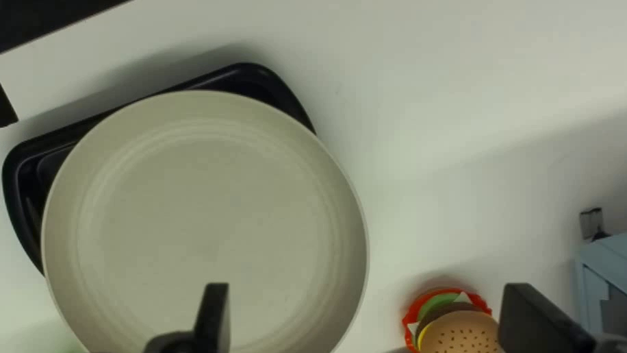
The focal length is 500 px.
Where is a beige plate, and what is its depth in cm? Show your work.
Position in the image: (203, 197)
Edges: (44, 214), (367, 249)
Size in pixels = √((367 - 44)² + (249 - 214)²) = 325 px
True size ≈ 24.7 cm
Depth = focal length × true size / size in pixels = 500 × 24.7 / 325 = 38.0 cm
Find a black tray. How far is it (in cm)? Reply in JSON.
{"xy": [246, 79], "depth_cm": 36.7}
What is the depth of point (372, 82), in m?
0.390
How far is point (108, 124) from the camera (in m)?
0.357
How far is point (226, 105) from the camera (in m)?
0.359
